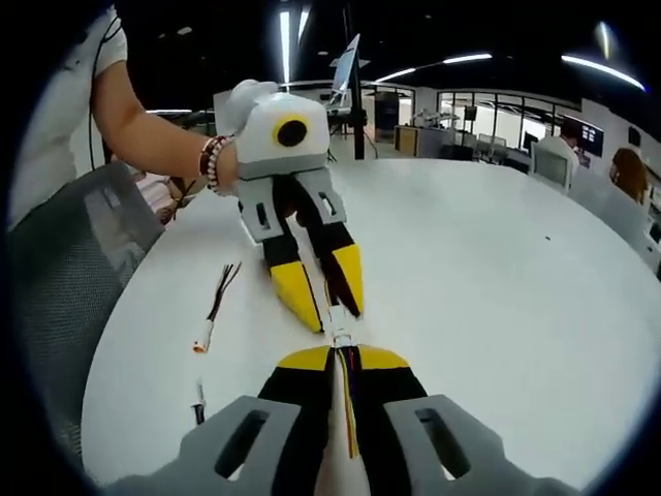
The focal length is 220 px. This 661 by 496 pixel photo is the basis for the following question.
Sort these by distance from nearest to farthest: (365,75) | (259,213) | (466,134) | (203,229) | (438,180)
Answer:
(259,213), (203,229), (438,180), (466,134), (365,75)

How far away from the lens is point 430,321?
0.454 ft

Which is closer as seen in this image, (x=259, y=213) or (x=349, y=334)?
(x=349, y=334)

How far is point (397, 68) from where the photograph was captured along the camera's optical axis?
4150mm

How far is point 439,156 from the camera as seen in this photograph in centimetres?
429.2

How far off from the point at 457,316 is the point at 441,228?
0.136 metres

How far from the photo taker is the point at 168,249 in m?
0.237

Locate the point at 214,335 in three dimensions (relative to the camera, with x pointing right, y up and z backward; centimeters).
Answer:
(-9.1, -6.0, -13.3)

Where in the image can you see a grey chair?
[72,258]

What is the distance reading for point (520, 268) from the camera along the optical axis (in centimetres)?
17.5

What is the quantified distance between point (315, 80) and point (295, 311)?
6.983 m

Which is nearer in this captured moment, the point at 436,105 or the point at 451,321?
the point at 451,321

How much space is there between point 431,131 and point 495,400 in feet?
16.960

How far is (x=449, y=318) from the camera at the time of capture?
139 millimetres

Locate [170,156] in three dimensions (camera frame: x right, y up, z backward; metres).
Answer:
(-0.215, 0.123, -0.199)

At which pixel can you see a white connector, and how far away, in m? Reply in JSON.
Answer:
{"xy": [339, 322], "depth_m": 0.136}

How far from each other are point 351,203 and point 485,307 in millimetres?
233

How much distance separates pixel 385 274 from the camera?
184mm

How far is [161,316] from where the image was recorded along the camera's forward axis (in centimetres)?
14.2
